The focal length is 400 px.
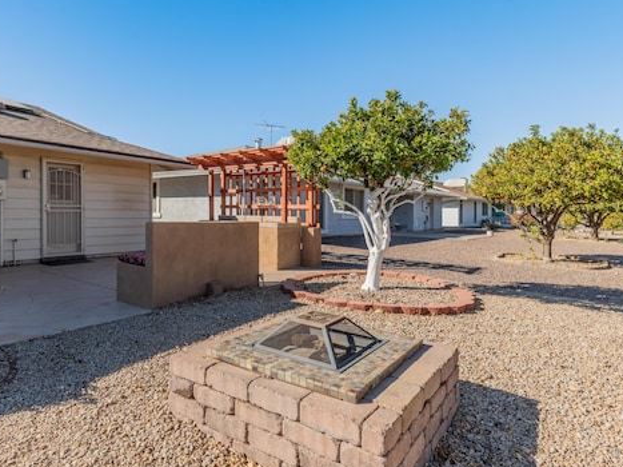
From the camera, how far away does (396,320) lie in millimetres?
4779

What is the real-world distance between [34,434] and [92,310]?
2921mm

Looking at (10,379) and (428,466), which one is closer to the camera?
(428,466)

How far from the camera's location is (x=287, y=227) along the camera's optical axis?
28.0ft

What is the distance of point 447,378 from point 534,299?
4589mm

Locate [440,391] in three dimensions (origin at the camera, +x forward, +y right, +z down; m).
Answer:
(2.44, 0.75, 0.93)

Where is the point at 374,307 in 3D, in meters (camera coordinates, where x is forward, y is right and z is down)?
(5.16, 0.77, 0.94)

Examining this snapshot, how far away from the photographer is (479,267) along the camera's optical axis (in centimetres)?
1012

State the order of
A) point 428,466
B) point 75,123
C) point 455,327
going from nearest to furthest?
point 428,466 < point 455,327 < point 75,123

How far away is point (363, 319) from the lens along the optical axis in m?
4.81

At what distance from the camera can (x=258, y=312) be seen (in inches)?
194

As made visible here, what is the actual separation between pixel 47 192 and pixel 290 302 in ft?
21.2

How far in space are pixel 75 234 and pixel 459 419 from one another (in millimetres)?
9075

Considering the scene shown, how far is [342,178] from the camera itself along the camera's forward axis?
5.98 meters

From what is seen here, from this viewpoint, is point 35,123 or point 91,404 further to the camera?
point 35,123

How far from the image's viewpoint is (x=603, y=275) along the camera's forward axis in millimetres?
9422

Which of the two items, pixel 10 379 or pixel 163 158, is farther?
pixel 163 158

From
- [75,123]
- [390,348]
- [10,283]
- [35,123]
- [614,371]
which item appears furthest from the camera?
[75,123]

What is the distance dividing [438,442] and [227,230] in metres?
4.39

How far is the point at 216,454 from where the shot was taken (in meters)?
2.13

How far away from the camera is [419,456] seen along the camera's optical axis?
2.08 m

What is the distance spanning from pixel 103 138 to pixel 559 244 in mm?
17138

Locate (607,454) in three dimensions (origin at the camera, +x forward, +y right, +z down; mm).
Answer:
(2390, 1647, 1238)
